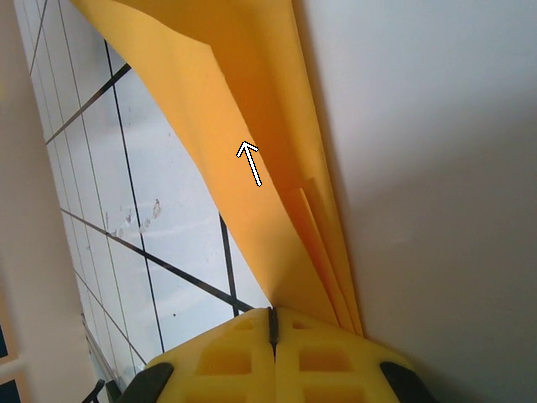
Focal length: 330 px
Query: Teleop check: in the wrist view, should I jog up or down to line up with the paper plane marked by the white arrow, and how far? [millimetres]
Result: Up 50 mm
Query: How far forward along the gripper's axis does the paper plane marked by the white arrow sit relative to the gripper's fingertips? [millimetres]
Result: 9 mm
